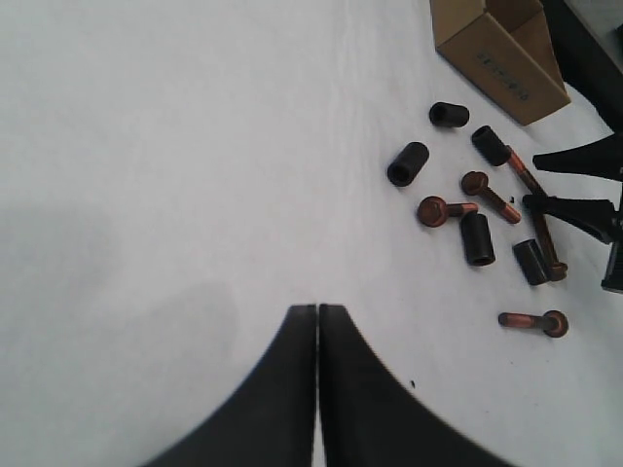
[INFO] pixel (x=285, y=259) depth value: 8.9 in
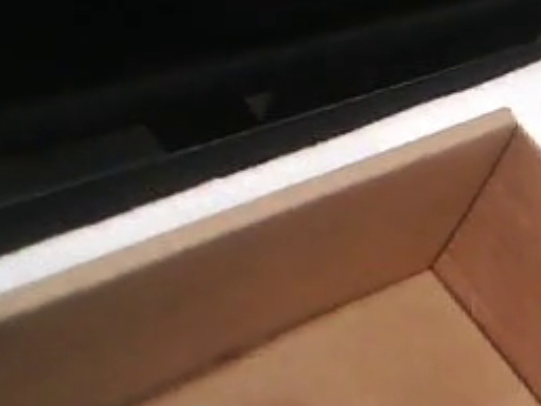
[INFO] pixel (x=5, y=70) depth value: 9.2 in
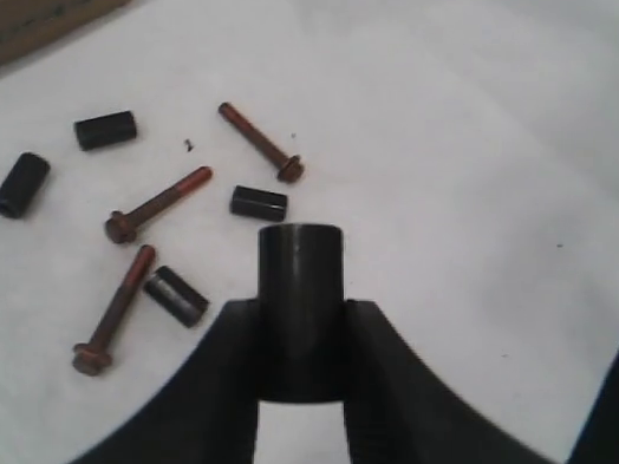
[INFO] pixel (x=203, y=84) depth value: 15.0 in
